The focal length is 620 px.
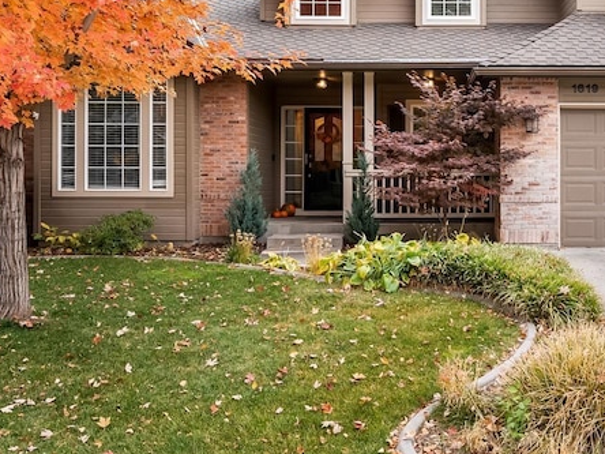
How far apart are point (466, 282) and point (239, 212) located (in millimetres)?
5143

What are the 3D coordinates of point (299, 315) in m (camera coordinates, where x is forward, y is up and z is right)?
(6.66, -0.90, 0.02)

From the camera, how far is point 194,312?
705cm

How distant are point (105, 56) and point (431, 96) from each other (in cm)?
579

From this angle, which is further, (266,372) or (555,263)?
(555,263)

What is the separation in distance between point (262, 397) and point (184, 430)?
0.59m

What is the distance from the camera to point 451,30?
488 inches

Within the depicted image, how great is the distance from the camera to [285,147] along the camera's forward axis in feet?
46.0

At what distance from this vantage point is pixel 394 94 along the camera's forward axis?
43.2ft

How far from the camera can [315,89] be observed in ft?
44.5

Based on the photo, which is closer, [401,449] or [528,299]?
[401,449]

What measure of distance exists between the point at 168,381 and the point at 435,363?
210 cm

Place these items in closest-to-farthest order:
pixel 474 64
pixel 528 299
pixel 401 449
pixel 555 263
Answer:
pixel 401 449, pixel 528 299, pixel 555 263, pixel 474 64

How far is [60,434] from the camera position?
15.3ft

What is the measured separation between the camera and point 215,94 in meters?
11.7

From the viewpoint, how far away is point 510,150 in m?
9.93

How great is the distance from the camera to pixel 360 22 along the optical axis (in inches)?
512

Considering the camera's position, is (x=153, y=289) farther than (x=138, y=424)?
Yes

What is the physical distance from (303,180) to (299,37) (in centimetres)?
321

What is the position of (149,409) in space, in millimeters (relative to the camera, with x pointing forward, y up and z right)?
(4844, -1262, -1013)

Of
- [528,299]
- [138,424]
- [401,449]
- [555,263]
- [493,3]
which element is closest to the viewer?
[401,449]

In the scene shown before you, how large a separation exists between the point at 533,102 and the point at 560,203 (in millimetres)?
1832

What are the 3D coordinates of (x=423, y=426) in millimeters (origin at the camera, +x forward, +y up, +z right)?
(4069, -1287, 805)
